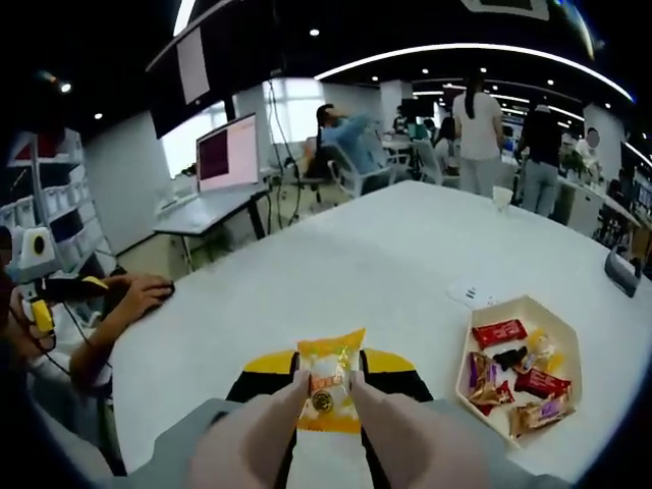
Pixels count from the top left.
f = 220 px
1. how far is it the point at 317,195 to the point at 322,291
Give it in centimeters. Tell me briefly.
Around 231.3 cm.
2. camera to the point at 160,232 distance pls
Give it in centimeters. Tell me briefly.
52.5 cm or so.
3. From where this photo was taken, how far away is the point at 294,116 in centimeters? Tell me briefly.
Looks like 426.0 cm.
4. Range to the point at 155,341 in centimeters? Tell me briefly.
27.0 cm, roughly.
5. So how far away from us is the point at 322,291 in this picture in centimeters? Tell me briefly.
It's about 35.5 cm away.
6. quick check: the point at 243,266 or the point at 382,101 closer to cam? Tell me briefly.
The point at 243,266 sits closer.
7. Find the distance between the point at 317,195 and the camera. Give it in centimeters. Tell me briefly.
The camera is 253.6 cm from the point at 317,195.
